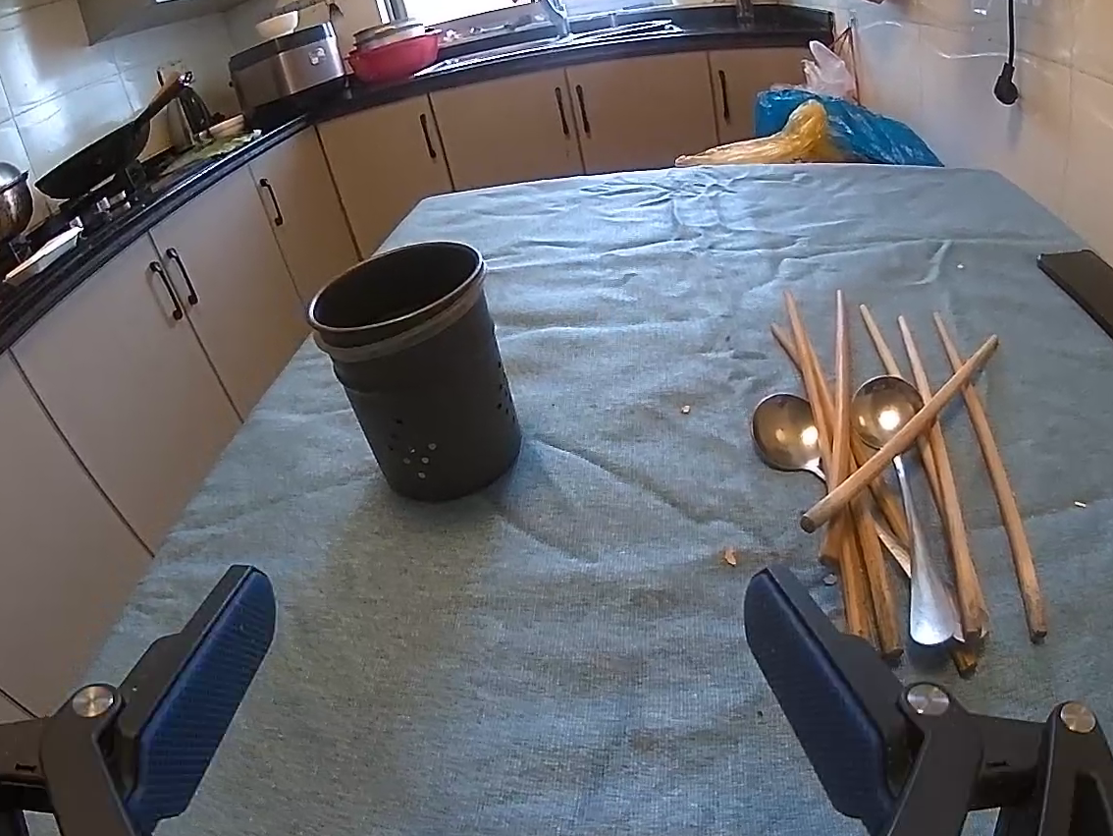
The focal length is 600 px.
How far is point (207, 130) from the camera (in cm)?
152.2
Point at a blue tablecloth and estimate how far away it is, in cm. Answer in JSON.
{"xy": [516, 675], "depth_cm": 20.7}
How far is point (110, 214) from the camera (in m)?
0.993
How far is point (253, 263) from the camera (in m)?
1.297
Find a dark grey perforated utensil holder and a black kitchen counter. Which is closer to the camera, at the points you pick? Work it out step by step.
Dark grey perforated utensil holder: pixel (417, 371), depth ~ 24.4 cm
Black kitchen counter: pixel (24, 293), depth ~ 71.7 cm
Compare the depths: 24.4 < 71.7
Closer to the camera: dark grey perforated utensil holder
